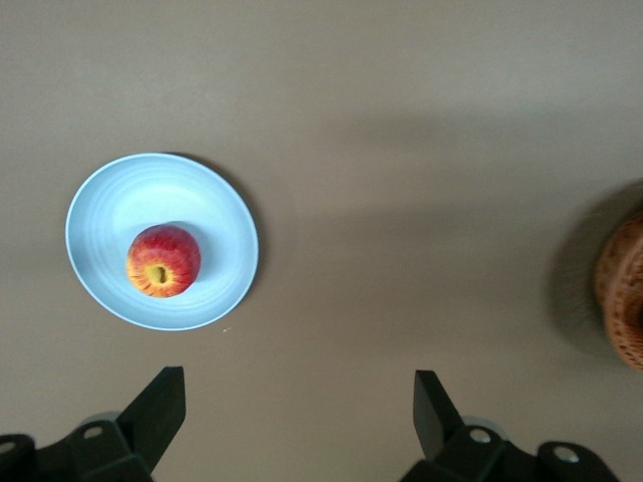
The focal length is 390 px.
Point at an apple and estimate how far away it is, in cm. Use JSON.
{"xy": [164, 255], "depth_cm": 37.2}
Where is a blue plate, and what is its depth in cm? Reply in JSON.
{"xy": [142, 191], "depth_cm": 40.9}
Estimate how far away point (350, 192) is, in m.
0.43
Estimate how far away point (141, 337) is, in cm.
47.0
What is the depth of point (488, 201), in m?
0.44
